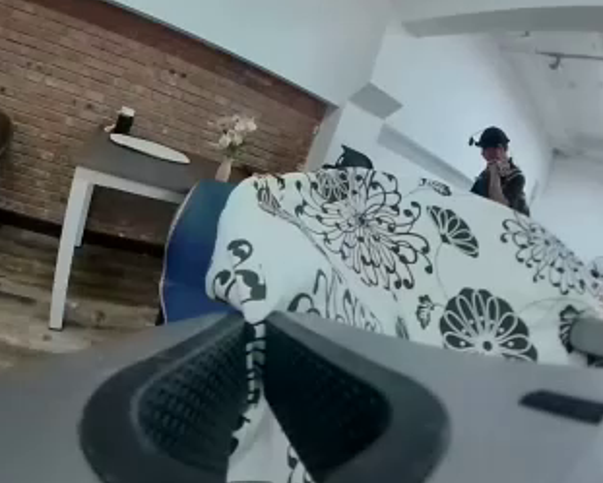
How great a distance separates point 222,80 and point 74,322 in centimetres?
153.0

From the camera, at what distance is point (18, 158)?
3.679 ft

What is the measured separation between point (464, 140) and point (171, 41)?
282.8 centimetres

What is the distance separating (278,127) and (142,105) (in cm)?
90.9

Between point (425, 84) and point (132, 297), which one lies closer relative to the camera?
point (132, 297)

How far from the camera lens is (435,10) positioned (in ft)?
4.71

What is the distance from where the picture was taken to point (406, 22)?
161.8 cm

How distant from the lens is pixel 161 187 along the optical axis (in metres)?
0.92

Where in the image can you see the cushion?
[402,251]

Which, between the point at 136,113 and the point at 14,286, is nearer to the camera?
the point at 14,286

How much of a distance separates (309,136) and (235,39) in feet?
2.92

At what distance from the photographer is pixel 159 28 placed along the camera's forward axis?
3.936 ft

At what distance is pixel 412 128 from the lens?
2359mm

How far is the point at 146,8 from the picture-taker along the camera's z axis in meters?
1.04

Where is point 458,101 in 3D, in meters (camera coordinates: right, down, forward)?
(1.550, -1.237, 2.477)

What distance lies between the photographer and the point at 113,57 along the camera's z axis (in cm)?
115.2

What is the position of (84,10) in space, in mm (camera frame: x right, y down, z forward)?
(-1126, -1166, 945)

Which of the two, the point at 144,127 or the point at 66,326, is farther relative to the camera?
the point at 144,127
